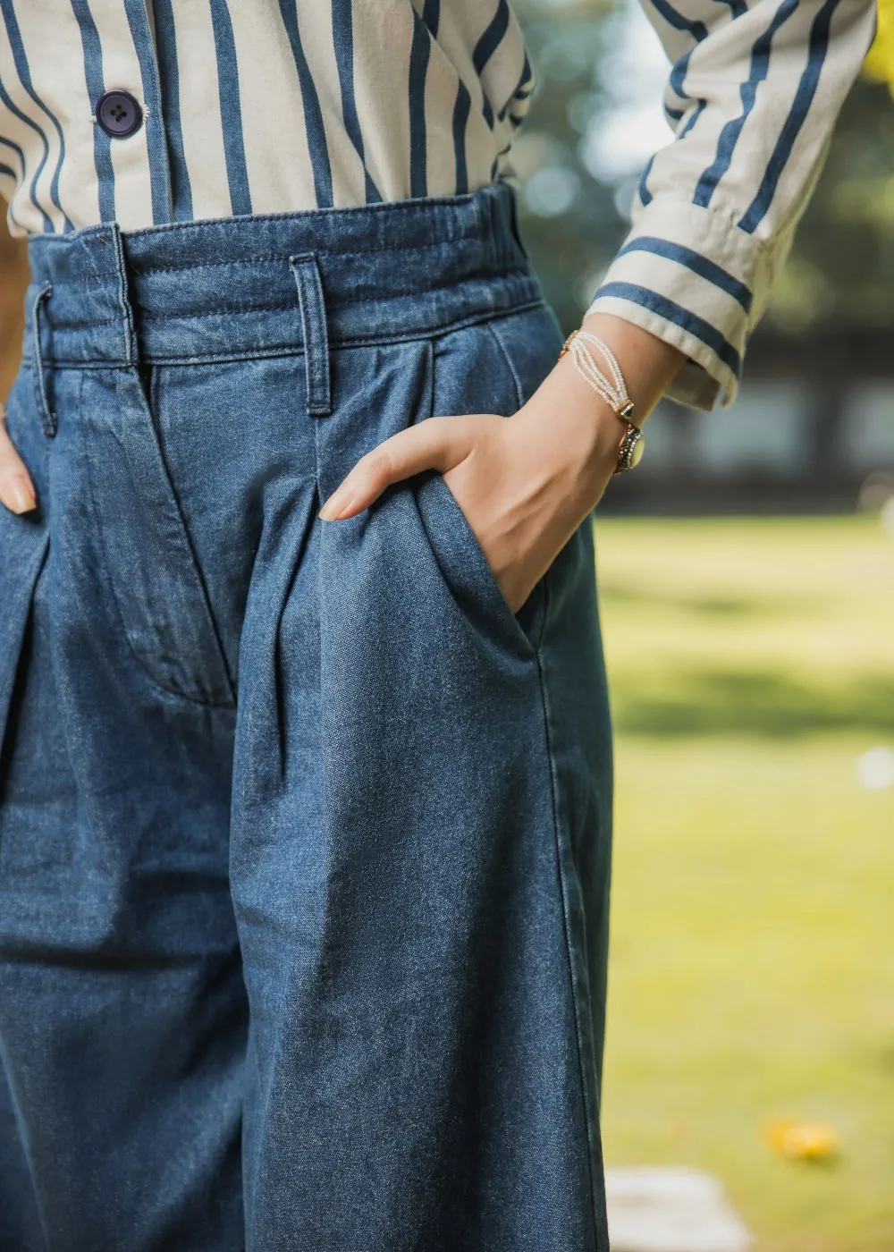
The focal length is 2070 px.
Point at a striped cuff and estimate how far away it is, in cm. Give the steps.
Pixel: (691, 293)
Endpoints: (659, 198), (727, 406)
Size in pixels = sqrt((727 - 659)^2 + (406 - 198)^2) = 219 px
True size ≈ 9.6 cm
Distance = focal length * true size / size in pixels = 2070 * 9.6 / 219 = 90.7 cm
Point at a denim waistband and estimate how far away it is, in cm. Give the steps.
Pixel: (275, 279)
Endpoints: (28, 306), (524, 253)
Size in pixels = sqrt((524 - 28)^2 + (306 - 253)^2) = 499 px
True size ≈ 21.4 cm
Distance = focal length * true size / size in pixels = 2070 * 21.4 / 499 = 88.8 cm
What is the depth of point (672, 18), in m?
0.927
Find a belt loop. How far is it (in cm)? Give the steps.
Pixel: (313, 332)
Endpoints: (305, 252), (321, 416)
Size in pixels = sqrt((321 - 305)^2 + (416 - 252)^2) = 165 px
True size ≈ 7.0 cm
Distance = focal length * true size / size in pixels = 2070 * 7.0 / 165 = 87.8 cm
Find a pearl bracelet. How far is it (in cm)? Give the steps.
Pixel: (596, 375)
Endpoints: (571, 332), (630, 415)
Size in pixels = sqrt((630 - 571)^2 + (415 - 332)^2) = 102 px
True size ≈ 4.4 cm
Distance = focal length * true size / size in pixels = 2070 * 4.4 / 102 = 89.3 cm
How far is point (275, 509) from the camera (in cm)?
89.0
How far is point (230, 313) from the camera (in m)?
0.880
